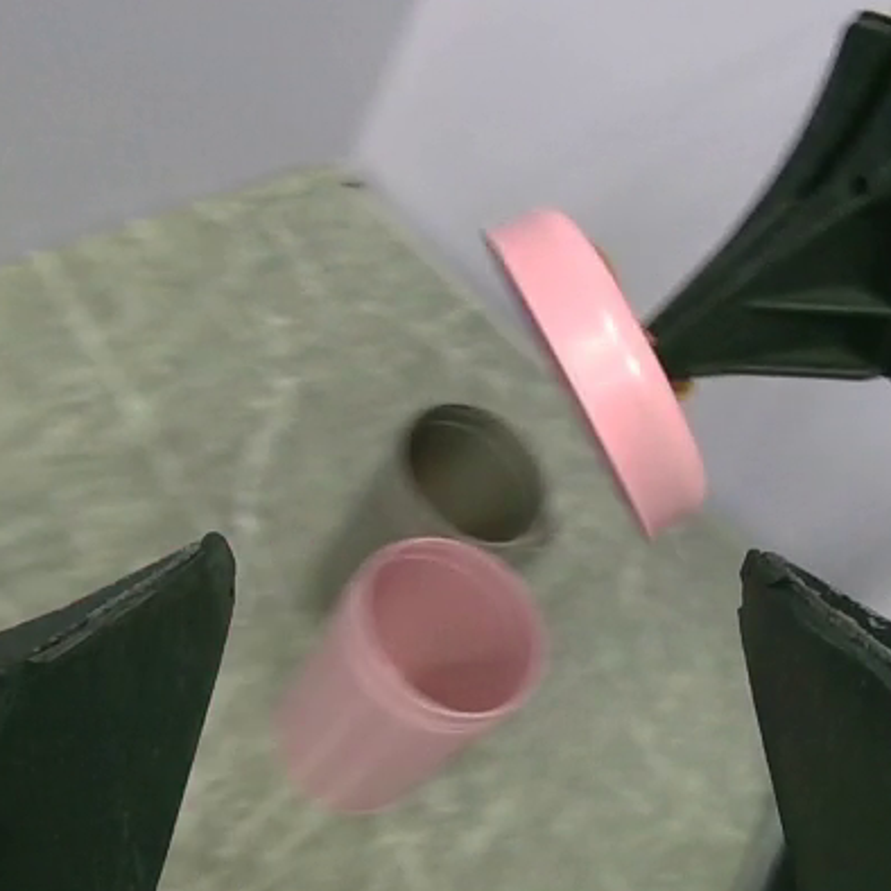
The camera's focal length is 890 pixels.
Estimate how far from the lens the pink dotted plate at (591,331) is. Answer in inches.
8.9 inches

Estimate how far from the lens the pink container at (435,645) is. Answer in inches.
21.0 inches

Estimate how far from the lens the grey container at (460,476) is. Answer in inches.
24.0 inches

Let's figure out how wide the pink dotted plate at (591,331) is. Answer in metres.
0.023 metres

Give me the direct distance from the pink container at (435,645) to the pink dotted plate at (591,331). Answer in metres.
0.346 metres

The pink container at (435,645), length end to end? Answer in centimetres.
18.6 centimetres

